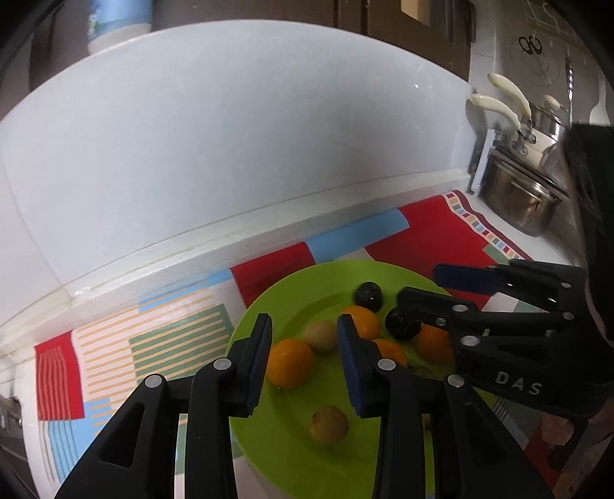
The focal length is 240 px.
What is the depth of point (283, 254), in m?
0.25
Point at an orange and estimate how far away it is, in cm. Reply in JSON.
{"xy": [290, 363], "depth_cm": 14.5}
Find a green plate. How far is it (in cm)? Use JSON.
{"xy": [292, 461], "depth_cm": 10.7}
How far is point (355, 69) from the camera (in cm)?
17.4
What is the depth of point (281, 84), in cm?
15.8
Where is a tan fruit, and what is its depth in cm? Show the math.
Pixel: (320, 337)
Edge pixels: (319, 321), (319, 354)
Size in the image = 354 − 321 = 33 px
Physical size ≈ 2.5 cm
Depth = focal length × physical size / size in the image = 240 × 2.5 / 33 = 18.2 cm
